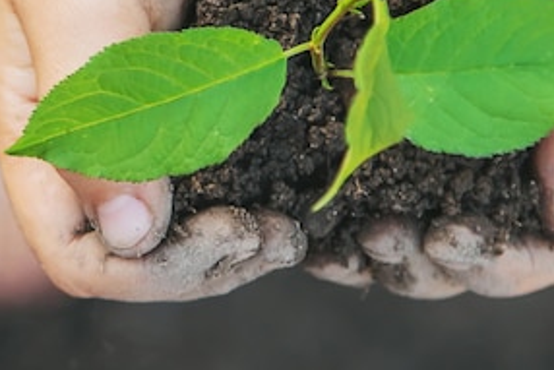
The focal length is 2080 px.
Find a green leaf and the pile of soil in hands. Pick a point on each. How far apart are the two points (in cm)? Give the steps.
Green leaf: pixel (157, 105), depth ~ 42.4 cm
Pile of soil in hands: pixel (291, 0), depth ~ 46.3 cm
Difference across the image ~ 3.6 cm
Depth difference = 46.3 - 42.4 = 3.9 cm
Distance = sqrt(difference across the image**2 + depth difference**2) = sqrt(3.6**2 + 3.9**2) = 5.3 cm
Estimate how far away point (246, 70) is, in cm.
42.6
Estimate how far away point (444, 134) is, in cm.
42.3
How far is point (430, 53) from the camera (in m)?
0.423
